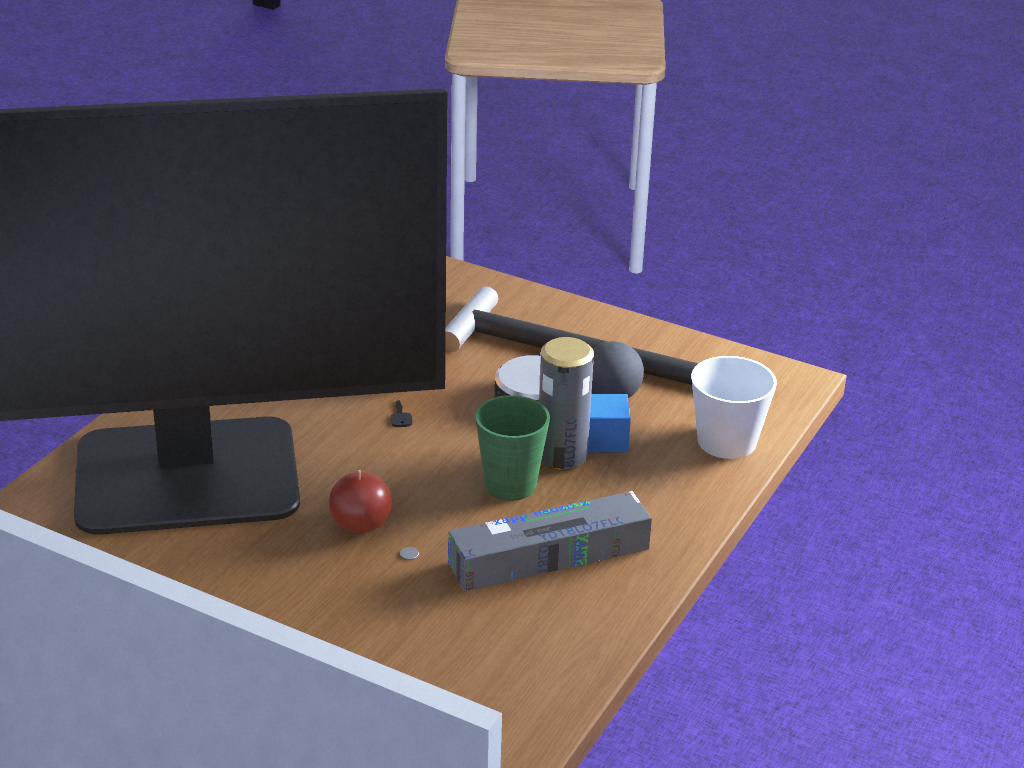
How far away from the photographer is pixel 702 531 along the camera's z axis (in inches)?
69.91

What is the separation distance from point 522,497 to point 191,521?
328 mm

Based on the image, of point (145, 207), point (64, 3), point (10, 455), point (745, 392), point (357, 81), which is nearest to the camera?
point (145, 207)

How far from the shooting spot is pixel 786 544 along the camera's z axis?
305.2 cm

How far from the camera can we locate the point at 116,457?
183.5cm

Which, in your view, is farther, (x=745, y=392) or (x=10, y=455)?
(x=10, y=455)

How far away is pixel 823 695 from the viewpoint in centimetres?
274.7

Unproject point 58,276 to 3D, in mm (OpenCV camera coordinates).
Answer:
(-421, -100, 1673)

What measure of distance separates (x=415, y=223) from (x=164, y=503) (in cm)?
37.5

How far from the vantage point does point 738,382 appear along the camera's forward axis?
1904 millimetres

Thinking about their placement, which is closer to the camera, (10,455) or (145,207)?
(145,207)

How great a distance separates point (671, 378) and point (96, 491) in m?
0.633

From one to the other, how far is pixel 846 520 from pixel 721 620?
14.23 inches

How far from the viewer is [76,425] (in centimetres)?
328.6

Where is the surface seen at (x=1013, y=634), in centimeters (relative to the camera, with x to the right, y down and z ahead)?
(80.1, 40.0, 287.5)

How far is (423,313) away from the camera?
176.2 cm

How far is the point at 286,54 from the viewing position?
470.3 centimetres
